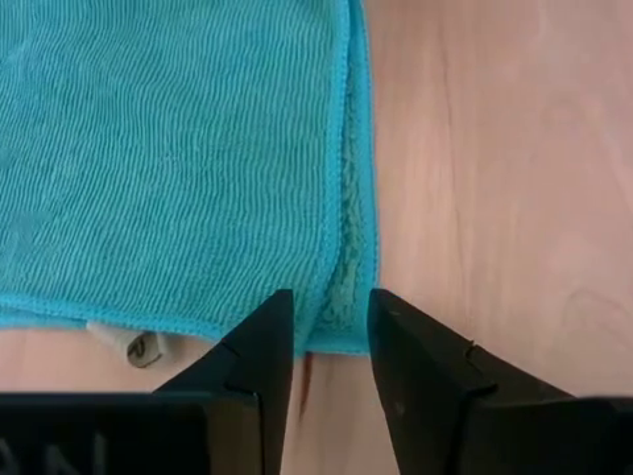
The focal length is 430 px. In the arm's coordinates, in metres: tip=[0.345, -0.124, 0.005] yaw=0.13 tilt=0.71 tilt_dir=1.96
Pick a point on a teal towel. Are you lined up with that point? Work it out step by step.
Teal towel: at (119, 143)
Where the gripper would land, going straight down: (332, 321)
Error right in the picture ≈ -0.074 m
Error up in the picture ≈ 0.066 m
Picture right, in the arm's axes = (cos(yaw), sin(yaw)) = (cos(0.13), sin(0.13)) = (0.992, 0.130)
Picture up, in the arm's axes = (-sin(yaw), cos(yaw)) = (-0.130, 0.992)
Move = error right × picture right + error up × picture up = -0.074 × (0.992, 0.130) + 0.066 × (-0.130, 0.992) = (-0.082, 0.056) m
New position = tip + move = (0.345, -0.124) + (-0.082, 0.056) = (0.263, -0.068) m
Distance to move = √((-0.082)² + 0.056²) = 0.099 m
Lined up (within 0.02 m)? 0.099 ≥ 0.02, so no
